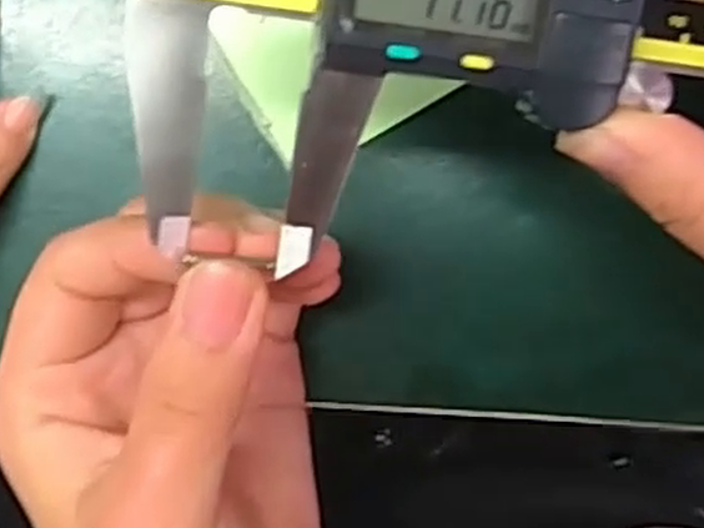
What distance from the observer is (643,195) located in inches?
7.27

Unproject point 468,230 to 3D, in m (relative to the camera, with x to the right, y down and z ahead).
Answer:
(0.032, -0.010, 0.254)

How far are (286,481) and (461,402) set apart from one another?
0.169 feet

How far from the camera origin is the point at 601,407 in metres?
0.260

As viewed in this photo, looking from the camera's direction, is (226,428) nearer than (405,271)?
Yes

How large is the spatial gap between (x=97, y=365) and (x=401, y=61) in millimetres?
94

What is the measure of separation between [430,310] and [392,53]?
0.105 m

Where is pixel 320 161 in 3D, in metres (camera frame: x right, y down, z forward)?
(-0.006, -0.020, 0.178)

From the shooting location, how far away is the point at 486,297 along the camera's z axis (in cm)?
25.7

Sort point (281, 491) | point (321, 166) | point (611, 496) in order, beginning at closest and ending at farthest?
1. point (321, 166)
2. point (281, 491)
3. point (611, 496)

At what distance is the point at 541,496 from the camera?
0.372m

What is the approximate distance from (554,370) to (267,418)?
0.078 metres

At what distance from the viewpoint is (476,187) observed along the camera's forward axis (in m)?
0.252

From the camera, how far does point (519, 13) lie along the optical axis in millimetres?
169

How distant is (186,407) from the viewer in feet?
0.601

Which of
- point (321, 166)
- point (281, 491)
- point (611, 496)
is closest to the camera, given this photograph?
point (321, 166)

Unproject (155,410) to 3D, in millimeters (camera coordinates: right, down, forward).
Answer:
(-36, 26, 184)

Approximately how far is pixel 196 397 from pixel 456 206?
0.321 feet

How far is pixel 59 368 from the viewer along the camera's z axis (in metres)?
0.207

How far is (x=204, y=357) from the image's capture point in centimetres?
18.3
